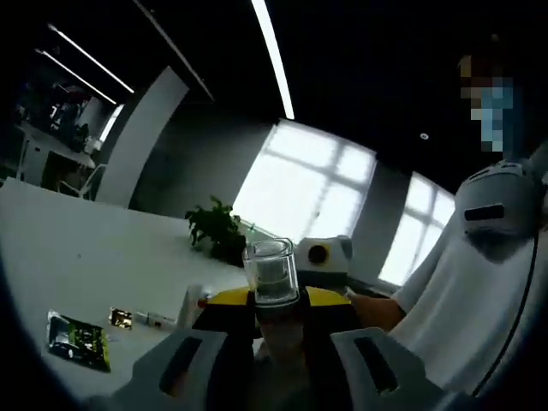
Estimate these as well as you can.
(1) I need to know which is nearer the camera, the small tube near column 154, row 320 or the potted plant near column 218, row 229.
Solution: the small tube
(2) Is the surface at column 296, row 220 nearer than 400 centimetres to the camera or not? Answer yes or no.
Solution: yes
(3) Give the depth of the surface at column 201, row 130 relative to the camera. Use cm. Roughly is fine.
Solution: 302 centimetres
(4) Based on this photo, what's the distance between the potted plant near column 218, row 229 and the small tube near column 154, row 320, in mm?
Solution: 772 millimetres
